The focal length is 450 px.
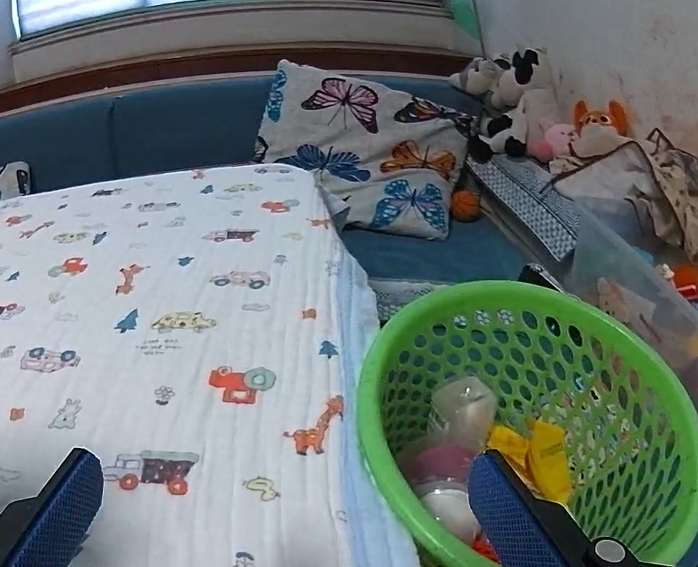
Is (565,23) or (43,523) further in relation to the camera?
(565,23)

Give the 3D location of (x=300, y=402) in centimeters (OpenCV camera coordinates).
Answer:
(-2.9, 7.3, 27.2)

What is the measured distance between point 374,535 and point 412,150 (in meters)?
1.16

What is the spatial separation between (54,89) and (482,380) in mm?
1755

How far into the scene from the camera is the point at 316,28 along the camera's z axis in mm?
1789

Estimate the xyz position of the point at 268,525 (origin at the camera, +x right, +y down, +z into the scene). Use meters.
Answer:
(-0.037, 0.120, 0.200)

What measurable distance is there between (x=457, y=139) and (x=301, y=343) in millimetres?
1116

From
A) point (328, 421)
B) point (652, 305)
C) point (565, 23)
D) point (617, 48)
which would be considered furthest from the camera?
point (565, 23)

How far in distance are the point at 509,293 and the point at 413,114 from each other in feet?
3.26

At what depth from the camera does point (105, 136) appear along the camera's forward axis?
1208 mm

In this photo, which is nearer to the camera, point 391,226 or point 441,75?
point 391,226

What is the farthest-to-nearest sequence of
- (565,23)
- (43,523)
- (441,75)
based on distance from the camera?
(441,75)
(565,23)
(43,523)

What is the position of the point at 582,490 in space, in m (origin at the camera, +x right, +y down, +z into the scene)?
(0.238, 0.193, 0.369)

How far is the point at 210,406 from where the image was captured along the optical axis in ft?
0.87

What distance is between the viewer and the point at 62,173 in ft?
4.00

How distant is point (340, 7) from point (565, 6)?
1.06m

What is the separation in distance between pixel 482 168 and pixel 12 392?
1.28 metres

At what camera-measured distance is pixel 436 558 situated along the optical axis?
0.19 metres

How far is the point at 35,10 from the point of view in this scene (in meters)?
1.51

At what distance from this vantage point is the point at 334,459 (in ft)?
0.78

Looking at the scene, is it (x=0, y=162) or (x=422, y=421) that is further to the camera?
(x=0, y=162)

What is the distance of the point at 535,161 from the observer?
112.7cm

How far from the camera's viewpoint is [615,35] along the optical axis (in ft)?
2.91
